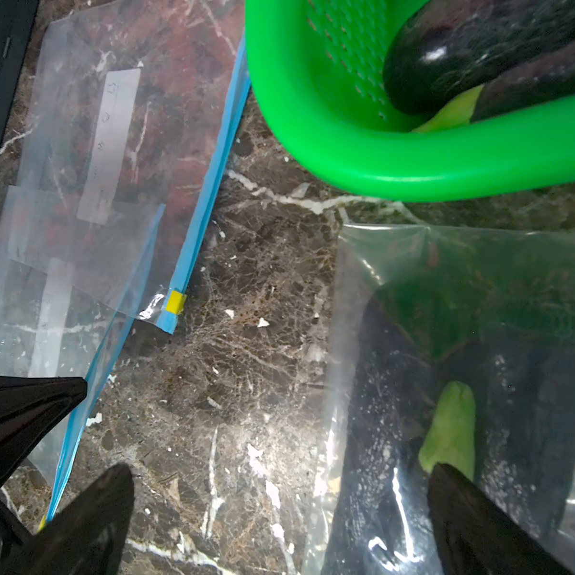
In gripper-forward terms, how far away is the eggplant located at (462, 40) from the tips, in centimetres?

about 9.6 cm

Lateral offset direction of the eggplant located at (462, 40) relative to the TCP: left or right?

right

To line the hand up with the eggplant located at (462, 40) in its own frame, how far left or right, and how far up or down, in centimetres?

right 7.2 cm, then up 11.5 cm

